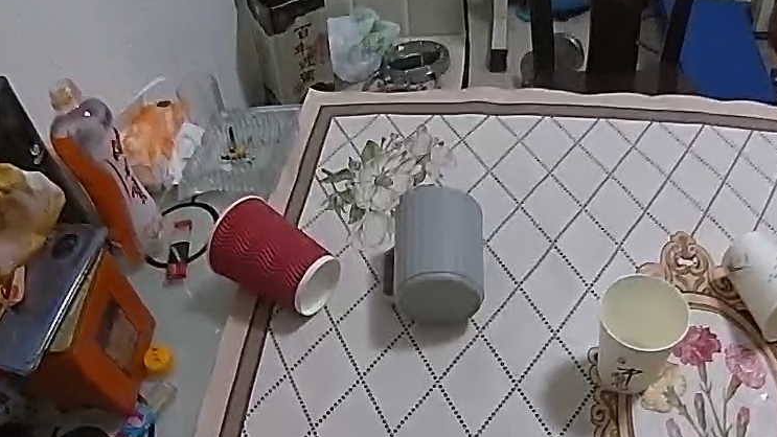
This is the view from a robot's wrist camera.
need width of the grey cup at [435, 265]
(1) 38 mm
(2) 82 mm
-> (2) 82 mm
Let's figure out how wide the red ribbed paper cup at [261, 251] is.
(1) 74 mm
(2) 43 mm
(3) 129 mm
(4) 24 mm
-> (1) 74 mm
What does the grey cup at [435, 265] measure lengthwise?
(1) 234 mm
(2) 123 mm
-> (2) 123 mm
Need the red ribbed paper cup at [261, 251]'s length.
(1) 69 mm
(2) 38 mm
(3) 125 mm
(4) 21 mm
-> (3) 125 mm
